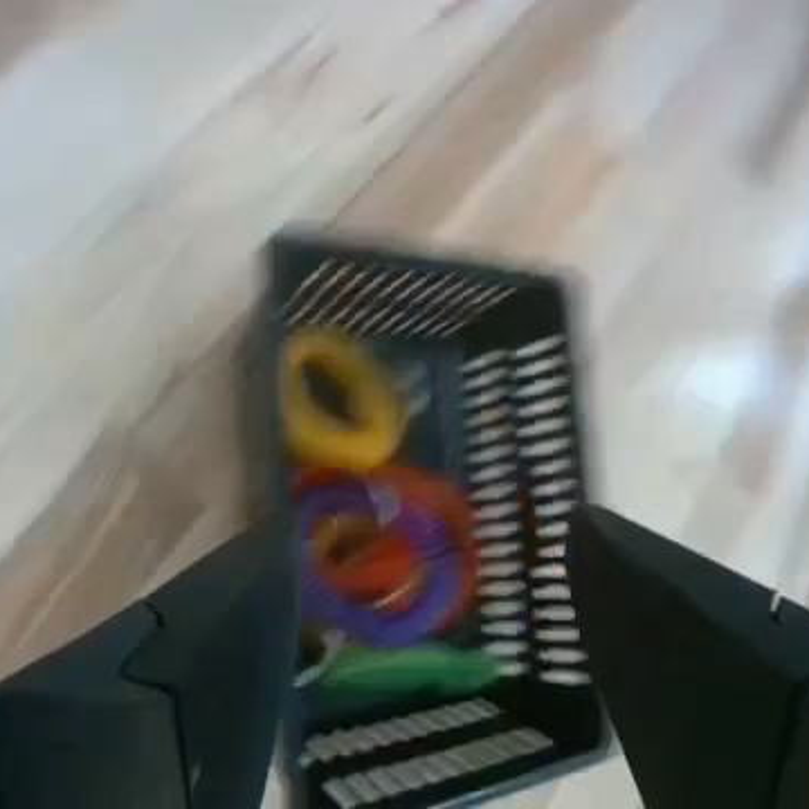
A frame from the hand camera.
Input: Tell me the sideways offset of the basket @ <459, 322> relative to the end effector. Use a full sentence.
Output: Centering the tool tip on the basket @ <459, 322> calls for a sideways translation of 1.8 cm right.
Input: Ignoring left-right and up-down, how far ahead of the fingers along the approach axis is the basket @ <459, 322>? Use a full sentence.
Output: In the pointing direction, the distance still to close between the jaws and the basket @ <459, 322> is 15.7 cm.
